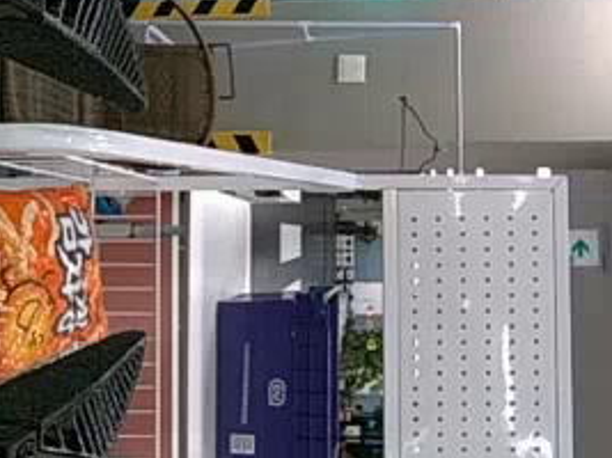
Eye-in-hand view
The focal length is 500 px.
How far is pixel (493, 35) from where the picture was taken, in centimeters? 211.2 centimeters.
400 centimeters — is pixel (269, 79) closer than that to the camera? Yes.
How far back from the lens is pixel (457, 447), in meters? 0.533 meters.
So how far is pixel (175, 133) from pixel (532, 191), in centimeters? 131.5 centimeters.
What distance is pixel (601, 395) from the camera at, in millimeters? 2949 millimeters.
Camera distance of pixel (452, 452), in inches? 21.0 inches.
